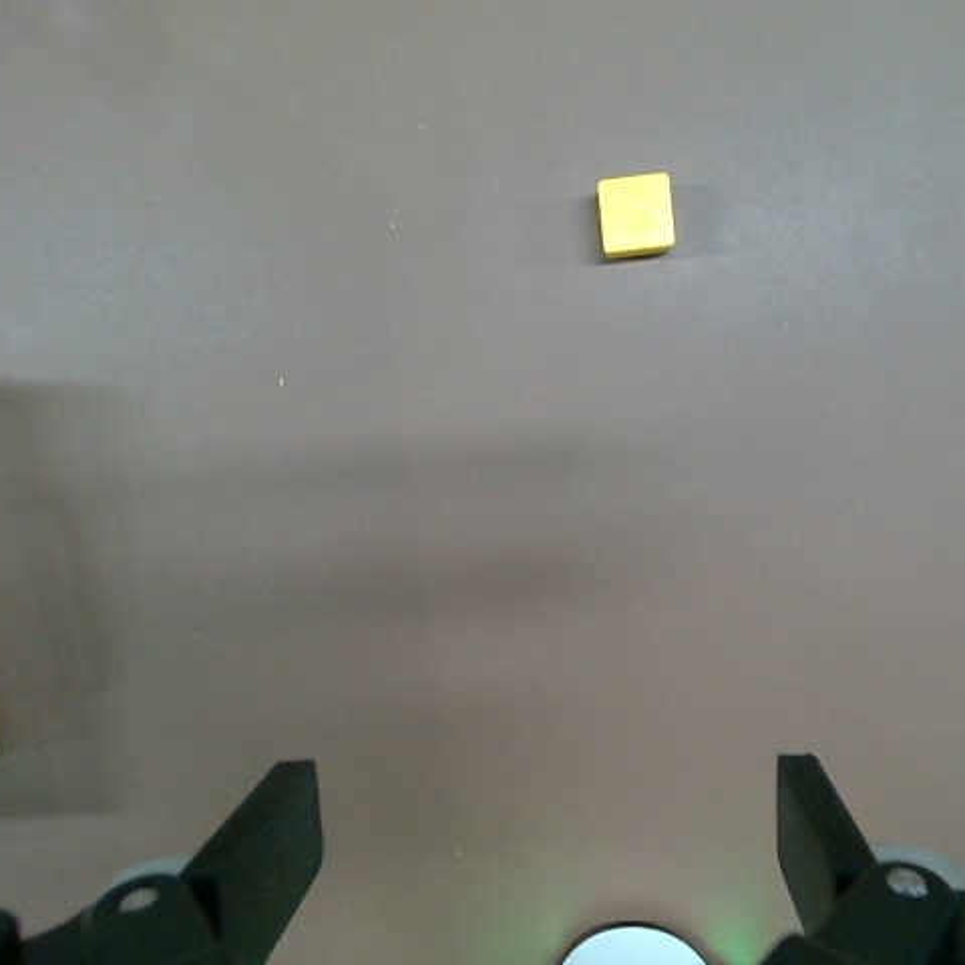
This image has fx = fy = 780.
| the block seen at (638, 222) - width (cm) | 4.9 |
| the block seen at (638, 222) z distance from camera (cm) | 54.7 |
